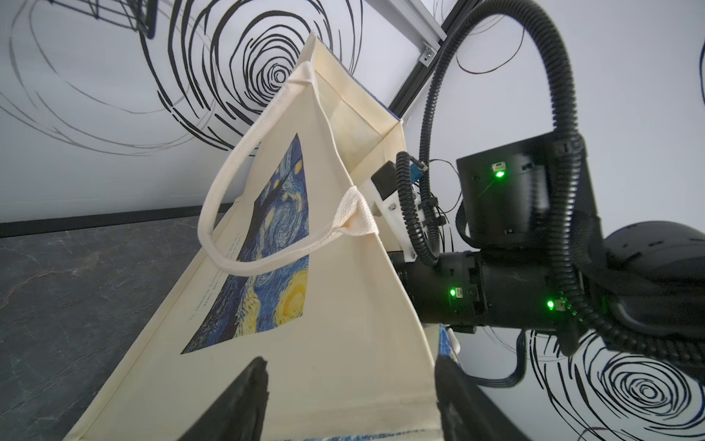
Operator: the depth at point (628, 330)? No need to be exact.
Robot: Approximately 0.12m.
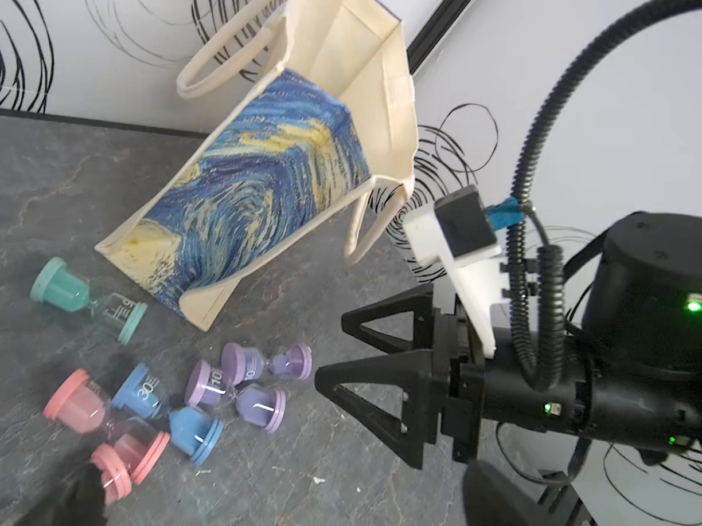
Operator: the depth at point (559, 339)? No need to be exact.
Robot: Approximately 0.20m.
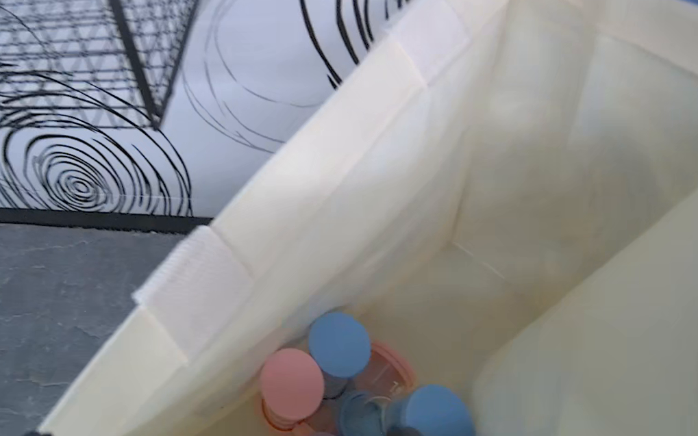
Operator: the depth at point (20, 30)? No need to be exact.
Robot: Approximately 0.36m.
